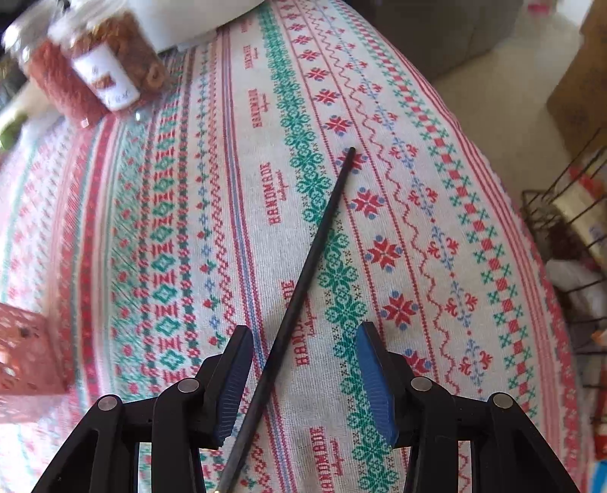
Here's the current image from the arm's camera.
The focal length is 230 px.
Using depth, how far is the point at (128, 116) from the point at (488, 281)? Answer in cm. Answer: 27.9cm
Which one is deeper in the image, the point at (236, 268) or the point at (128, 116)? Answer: the point at (128, 116)
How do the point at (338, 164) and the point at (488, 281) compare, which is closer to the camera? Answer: the point at (488, 281)
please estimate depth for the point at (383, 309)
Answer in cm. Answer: 12.4cm
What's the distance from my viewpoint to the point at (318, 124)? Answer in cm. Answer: 15.9cm
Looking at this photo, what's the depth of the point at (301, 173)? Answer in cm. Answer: 14.9cm
